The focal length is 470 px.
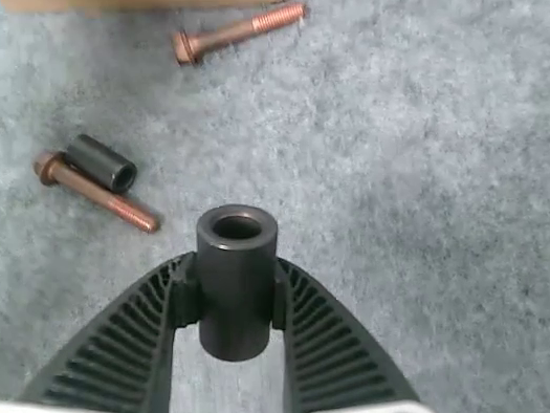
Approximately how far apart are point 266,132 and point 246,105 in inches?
0.78

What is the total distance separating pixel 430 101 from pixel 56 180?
7.72 inches

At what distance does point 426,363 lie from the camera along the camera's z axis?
8.01 inches

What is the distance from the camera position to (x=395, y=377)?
8.8 cm

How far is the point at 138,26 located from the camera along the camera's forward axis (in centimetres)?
27.5

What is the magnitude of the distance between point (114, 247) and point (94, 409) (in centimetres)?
16.9

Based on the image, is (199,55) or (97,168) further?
(199,55)

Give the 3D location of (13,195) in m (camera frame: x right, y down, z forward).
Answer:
(-0.144, -0.006, 0.255)

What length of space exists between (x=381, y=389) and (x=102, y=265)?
183 millimetres

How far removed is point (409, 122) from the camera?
0.769 ft

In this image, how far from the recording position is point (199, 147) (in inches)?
9.72

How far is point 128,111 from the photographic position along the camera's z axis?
259 mm

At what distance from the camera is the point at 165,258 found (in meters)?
0.23

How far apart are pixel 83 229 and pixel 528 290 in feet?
0.69

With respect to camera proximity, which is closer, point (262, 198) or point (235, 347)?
point (235, 347)

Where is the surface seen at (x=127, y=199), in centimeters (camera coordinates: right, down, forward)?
(-7.5, -0.3, 23.7)

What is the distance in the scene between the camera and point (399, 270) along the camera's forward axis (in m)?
0.22

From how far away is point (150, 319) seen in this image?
0.10m

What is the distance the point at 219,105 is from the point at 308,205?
7.4 cm

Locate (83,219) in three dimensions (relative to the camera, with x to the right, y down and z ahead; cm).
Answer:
(-10.0, 0.7, 24.5)

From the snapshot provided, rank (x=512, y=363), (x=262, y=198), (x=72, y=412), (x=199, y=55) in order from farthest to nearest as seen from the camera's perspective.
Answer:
(x=199, y=55) > (x=262, y=198) > (x=512, y=363) > (x=72, y=412)

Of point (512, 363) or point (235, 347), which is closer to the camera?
point (235, 347)

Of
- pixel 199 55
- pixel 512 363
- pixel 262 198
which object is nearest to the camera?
pixel 512 363
